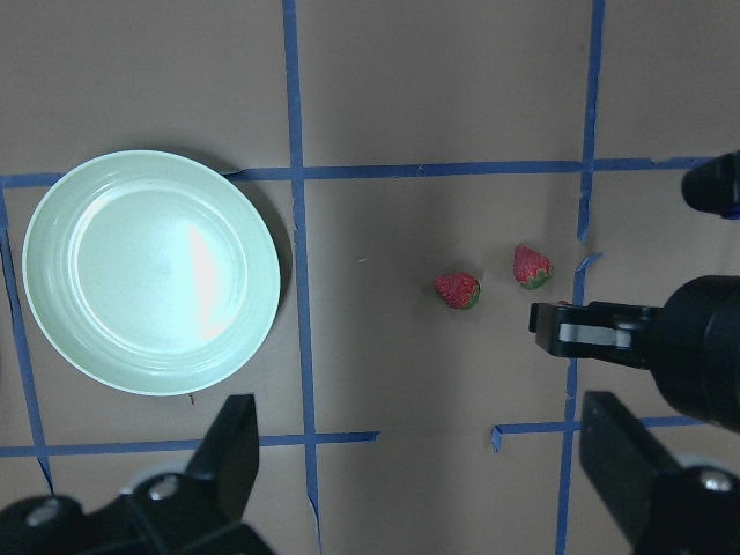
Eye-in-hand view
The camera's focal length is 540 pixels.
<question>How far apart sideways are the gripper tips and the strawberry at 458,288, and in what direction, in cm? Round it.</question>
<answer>Probably 5 centimetres right.</answer>
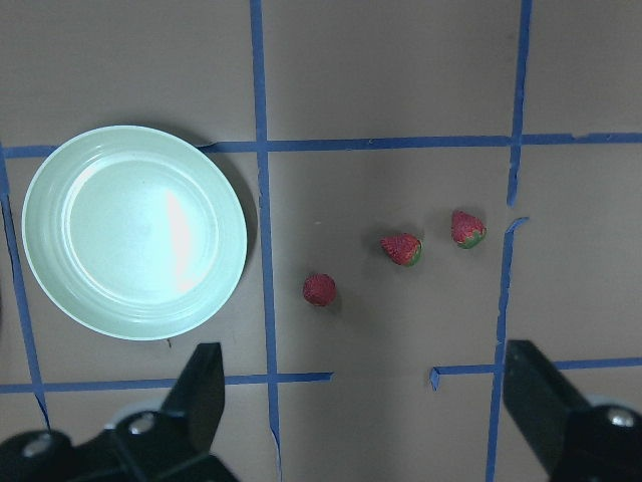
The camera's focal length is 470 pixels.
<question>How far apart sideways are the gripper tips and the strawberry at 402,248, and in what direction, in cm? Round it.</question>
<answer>Probably 5 centimetres right.</answer>
